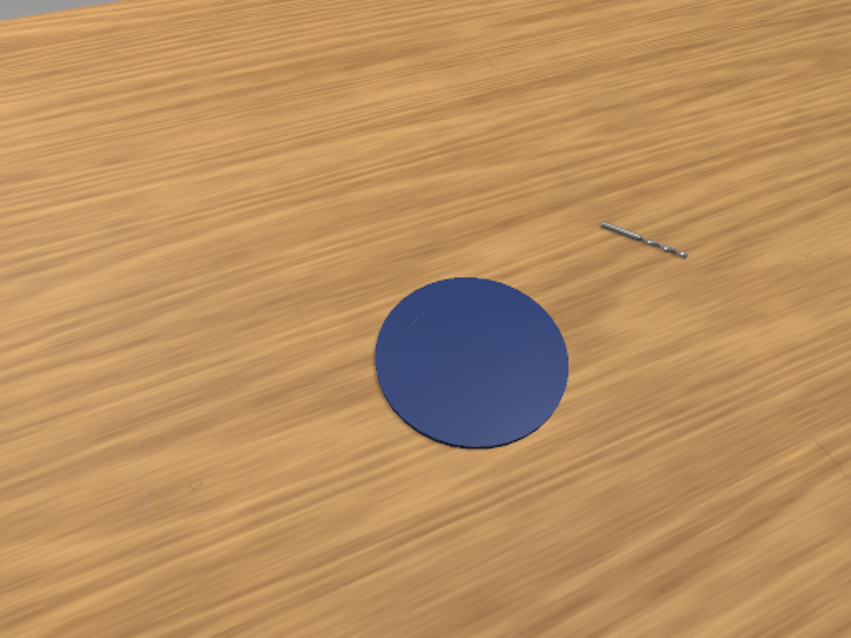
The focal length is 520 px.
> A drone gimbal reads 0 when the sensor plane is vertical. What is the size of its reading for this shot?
56 deg.
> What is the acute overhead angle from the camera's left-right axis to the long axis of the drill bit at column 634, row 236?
29 deg.
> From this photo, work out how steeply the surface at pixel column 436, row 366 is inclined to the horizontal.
0 deg.
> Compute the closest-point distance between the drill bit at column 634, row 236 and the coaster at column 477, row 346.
8 centimetres.
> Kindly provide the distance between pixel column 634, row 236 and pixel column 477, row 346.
13 centimetres.
